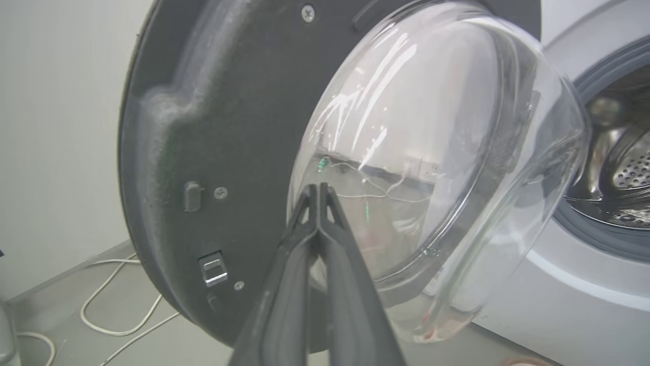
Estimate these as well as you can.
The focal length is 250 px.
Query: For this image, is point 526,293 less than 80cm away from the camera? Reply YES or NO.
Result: YES
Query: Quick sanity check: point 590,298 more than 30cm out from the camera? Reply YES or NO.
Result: YES
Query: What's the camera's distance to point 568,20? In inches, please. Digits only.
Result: 12.3
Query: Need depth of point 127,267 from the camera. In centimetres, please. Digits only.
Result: 78.9
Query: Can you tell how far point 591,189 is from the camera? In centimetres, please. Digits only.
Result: 40.4
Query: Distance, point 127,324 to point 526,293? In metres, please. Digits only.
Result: 0.938
